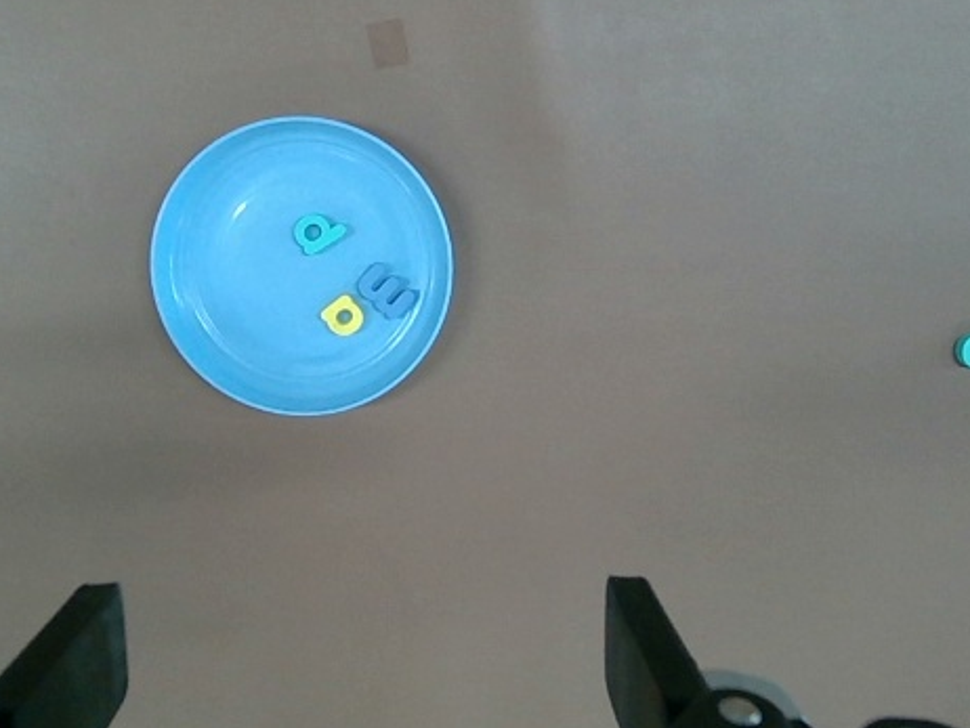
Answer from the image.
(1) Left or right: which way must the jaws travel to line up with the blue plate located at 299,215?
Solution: left
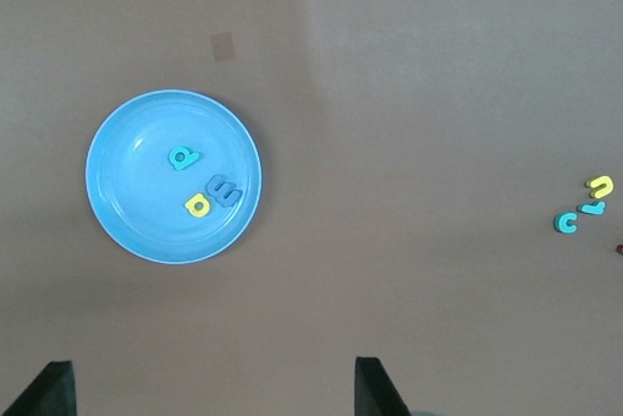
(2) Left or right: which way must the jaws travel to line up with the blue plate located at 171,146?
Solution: left
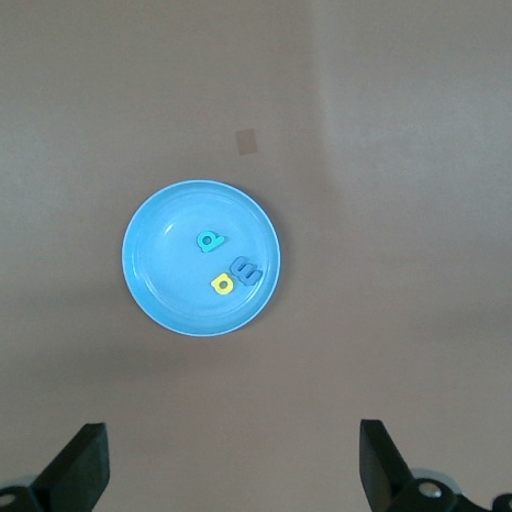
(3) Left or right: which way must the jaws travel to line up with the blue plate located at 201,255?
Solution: left
